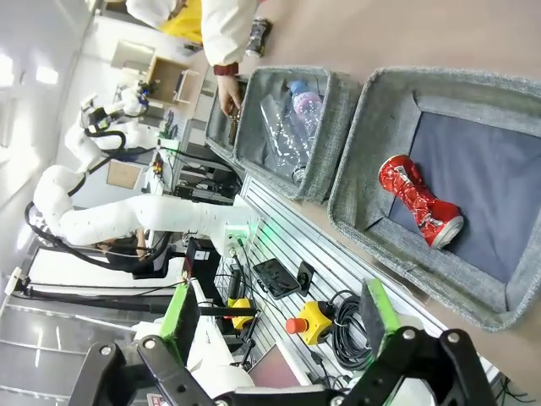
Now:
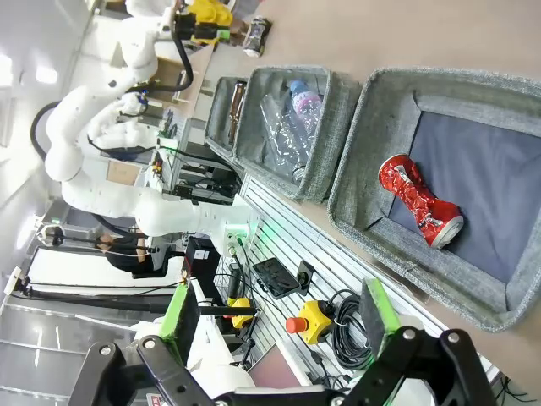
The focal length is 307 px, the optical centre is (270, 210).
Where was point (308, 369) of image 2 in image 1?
[308, 369]
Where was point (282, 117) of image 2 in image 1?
[283, 118]
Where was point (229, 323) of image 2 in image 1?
[229, 324]
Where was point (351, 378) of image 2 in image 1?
[351, 378]
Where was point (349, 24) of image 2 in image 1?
[349, 25]
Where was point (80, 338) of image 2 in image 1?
[81, 339]
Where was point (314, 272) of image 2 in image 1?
[315, 273]
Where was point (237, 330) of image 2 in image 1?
[237, 330]
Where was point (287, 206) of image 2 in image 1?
[288, 207]
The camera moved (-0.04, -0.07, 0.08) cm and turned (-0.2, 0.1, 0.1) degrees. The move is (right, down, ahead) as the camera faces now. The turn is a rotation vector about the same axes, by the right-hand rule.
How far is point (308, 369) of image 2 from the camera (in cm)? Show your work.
Match in image 1: (308, 369)
Lens distortion: too large to triangulate
Estimated depth ≈ 68.3 cm
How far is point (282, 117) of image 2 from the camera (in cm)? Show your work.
Match in image 1: (283, 118)
Lens distortion: small
Corrected for the turn = (283, 118) rotated by (0.2, -0.1, -0.1) degrees = (282, 117)
Disparity in x = 282 - 282 = 0 px, too small to triangulate
Estimated depth ≈ 63.2 cm
